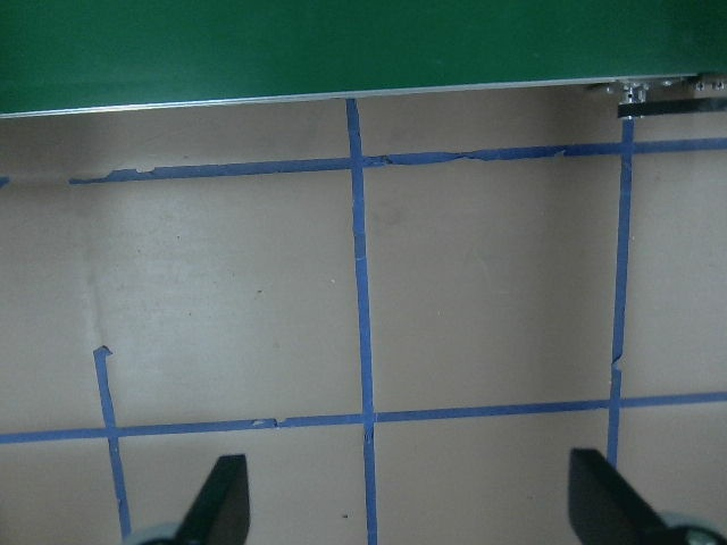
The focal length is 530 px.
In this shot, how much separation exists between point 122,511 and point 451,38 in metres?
0.520

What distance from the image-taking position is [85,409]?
0.492 meters

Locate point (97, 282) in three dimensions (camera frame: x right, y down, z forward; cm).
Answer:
(-24.3, 0.9, 47.0)

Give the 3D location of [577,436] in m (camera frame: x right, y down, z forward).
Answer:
(0.203, 0.160, 0.509)

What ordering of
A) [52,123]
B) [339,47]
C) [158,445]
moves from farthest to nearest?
[158,445] → [52,123] → [339,47]

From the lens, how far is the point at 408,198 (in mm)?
463

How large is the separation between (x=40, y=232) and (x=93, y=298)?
0.238 ft

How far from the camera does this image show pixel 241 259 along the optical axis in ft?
1.540

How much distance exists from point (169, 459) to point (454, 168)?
15.03 inches

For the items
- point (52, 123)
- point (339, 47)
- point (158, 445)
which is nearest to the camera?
point (339, 47)

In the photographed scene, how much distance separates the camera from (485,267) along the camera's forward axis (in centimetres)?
47.6

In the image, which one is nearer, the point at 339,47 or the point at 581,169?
the point at 339,47

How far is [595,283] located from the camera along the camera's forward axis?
1.579 ft

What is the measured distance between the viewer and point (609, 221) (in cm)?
47.1

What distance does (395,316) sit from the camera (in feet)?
1.583

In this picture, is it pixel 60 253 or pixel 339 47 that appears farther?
pixel 60 253

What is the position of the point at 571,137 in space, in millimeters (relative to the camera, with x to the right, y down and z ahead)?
(177, -117, 457)

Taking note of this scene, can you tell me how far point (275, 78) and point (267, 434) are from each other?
0.320 m

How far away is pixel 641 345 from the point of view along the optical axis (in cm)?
49.4

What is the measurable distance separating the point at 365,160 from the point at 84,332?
0.298 metres

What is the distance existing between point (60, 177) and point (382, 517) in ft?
1.421

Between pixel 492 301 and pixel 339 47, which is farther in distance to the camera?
pixel 492 301

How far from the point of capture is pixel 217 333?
48.1cm
